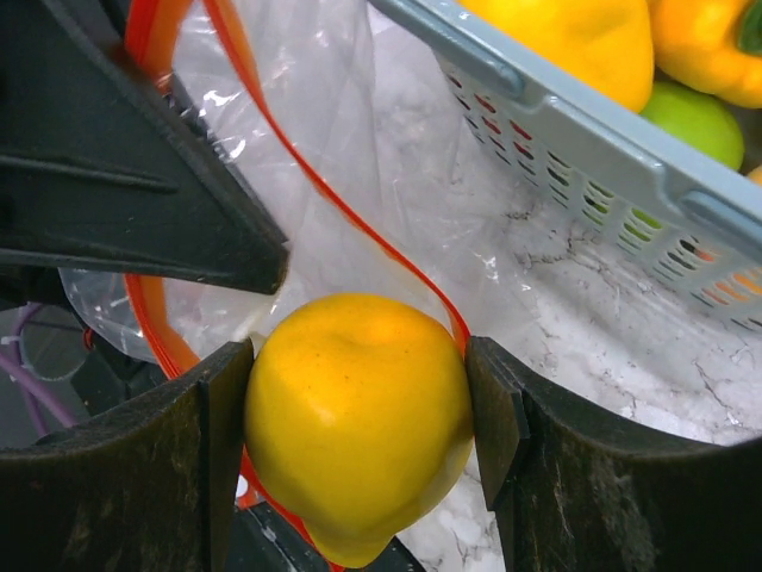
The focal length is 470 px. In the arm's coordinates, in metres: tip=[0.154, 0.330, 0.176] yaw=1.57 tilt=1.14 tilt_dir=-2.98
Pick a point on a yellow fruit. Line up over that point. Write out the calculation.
Yellow fruit: at (358, 402)
Where the gripper would land: (361, 345)
Offset right in the picture ≈ 0.011 m
Offset up in the picture ≈ -0.018 m
Picture right, in the arm's axes = (cos(yaw), sin(yaw)) = (cos(1.57), sin(1.57)) = (0.001, 1.000)
Picture up, in the arm's axes = (-sin(yaw), cos(yaw)) = (-1.000, 0.001)
Move = offset right × picture right + offset up × picture up = 0.011 × (0.001, 1.000) + (-0.018) × (-1.000, 0.001) = (0.018, 0.011) m
Goal = tip + move = (0.154, 0.330) + (0.018, 0.011) = (0.172, 0.341) m
Length of the move = √(0.018² + 0.011²) = 0.021 m
Already lined up (within 0.02 m)? 0.021 ≥ 0.02, so no
